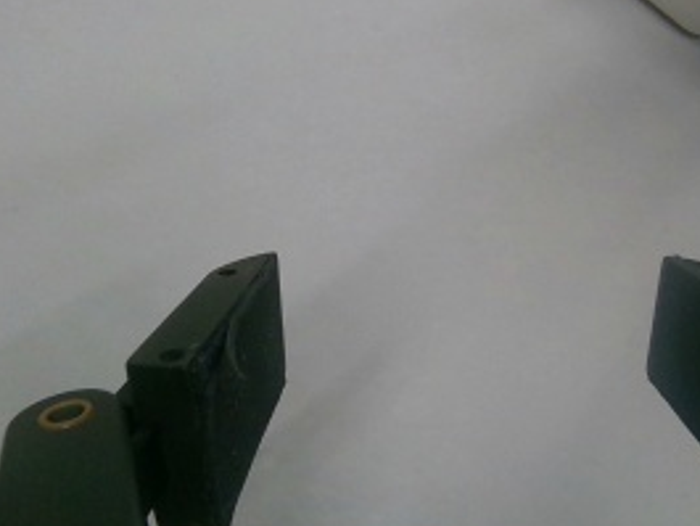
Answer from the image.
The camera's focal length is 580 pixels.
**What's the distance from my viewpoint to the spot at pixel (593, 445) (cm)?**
16.9 cm

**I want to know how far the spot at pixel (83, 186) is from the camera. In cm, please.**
17.1 cm

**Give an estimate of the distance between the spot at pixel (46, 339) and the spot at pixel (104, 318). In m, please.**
0.014 m

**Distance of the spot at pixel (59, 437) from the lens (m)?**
0.068 m

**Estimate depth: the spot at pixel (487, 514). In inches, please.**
5.9 in

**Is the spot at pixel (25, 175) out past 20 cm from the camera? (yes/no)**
No

